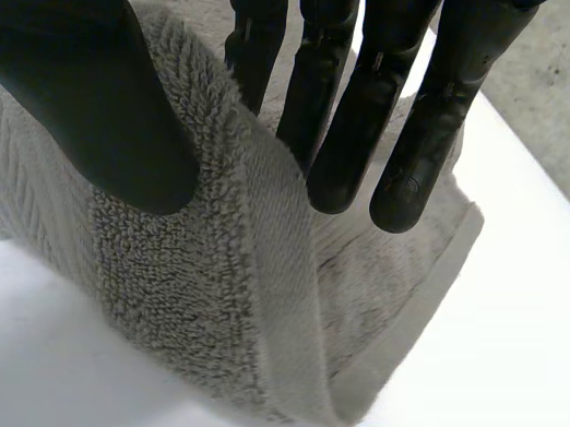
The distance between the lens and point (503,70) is 58.1 cm.
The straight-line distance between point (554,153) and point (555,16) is 16.3 cm.
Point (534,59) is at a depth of 55.7 cm.
